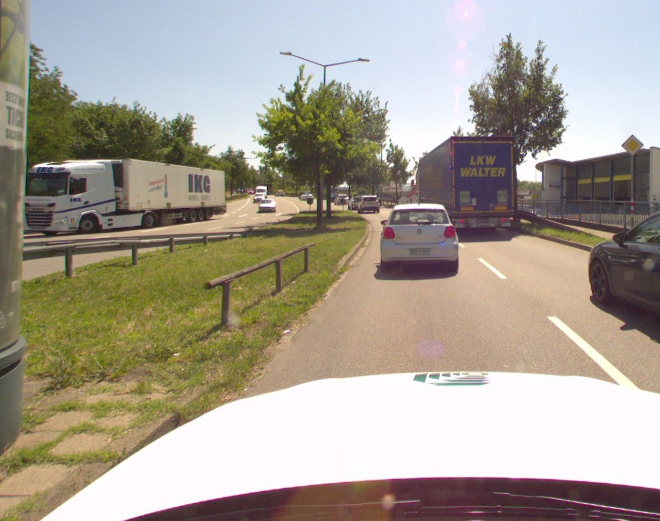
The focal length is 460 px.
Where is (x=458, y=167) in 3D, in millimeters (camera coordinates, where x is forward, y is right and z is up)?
(17546, 5093, 3579)

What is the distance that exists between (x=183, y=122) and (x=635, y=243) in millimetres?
44475

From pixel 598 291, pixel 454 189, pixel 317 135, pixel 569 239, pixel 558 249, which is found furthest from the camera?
pixel 317 135

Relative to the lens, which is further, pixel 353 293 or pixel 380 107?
pixel 380 107

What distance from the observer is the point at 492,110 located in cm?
2186

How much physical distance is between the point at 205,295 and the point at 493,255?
24.5 feet

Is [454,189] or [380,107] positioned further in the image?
[380,107]

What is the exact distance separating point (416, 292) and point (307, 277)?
219cm

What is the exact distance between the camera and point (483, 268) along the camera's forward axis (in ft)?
32.2

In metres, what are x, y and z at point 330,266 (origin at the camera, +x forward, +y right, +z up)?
(10.54, 0.09, -0.11)

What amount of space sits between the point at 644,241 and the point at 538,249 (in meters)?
8.01

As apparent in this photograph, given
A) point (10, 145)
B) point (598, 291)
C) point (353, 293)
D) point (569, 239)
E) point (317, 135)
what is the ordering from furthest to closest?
point (317, 135)
point (569, 239)
point (353, 293)
point (598, 291)
point (10, 145)

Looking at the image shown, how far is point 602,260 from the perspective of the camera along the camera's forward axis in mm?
5888

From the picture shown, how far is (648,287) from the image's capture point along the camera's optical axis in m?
4.69

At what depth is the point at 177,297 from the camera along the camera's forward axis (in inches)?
317

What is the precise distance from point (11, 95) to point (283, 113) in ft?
70.6

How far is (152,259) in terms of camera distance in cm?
1312

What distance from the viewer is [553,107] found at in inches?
822

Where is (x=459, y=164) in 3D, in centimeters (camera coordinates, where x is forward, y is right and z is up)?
(1752, 515, 368)

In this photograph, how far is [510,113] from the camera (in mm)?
20877

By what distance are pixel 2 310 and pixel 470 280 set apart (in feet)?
22.5

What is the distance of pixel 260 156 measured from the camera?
24186mm

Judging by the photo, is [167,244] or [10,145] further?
[167,244]
